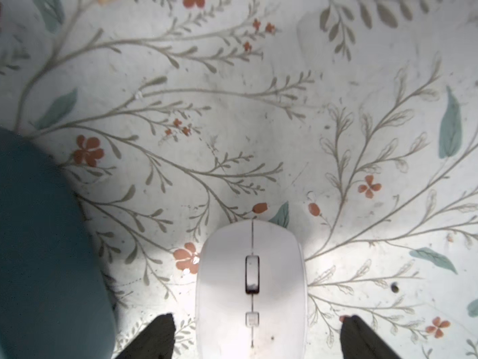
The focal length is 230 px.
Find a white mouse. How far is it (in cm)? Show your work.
Position in the image: (251, 280)
Opposite edges: (196, 310), (306, 310)
Size in the image = 306 - 196 = 110 px
Physical size ~ 5.5 cm
Distance = focal length * physical size / size in the image = 230 * 5.5 / 110 = 11.5 cm
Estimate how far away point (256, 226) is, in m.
0.116
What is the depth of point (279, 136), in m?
0.121
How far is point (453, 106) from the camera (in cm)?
12.1
